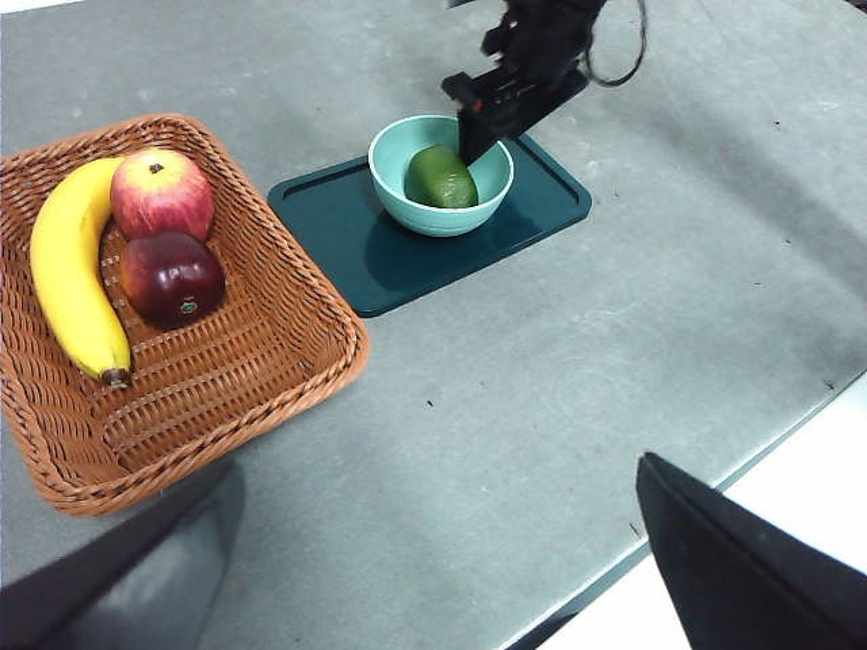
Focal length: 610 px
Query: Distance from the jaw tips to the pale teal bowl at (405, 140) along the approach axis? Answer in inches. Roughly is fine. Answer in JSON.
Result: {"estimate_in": 17}
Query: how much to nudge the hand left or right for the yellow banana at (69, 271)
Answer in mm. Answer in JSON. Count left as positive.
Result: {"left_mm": 245}
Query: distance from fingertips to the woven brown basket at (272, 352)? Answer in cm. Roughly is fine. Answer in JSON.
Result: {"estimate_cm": 33}
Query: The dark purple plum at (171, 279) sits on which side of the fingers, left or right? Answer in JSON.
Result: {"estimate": "left"}
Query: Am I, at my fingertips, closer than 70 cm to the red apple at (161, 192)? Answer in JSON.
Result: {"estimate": true}
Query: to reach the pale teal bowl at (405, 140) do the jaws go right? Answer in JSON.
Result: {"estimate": false}
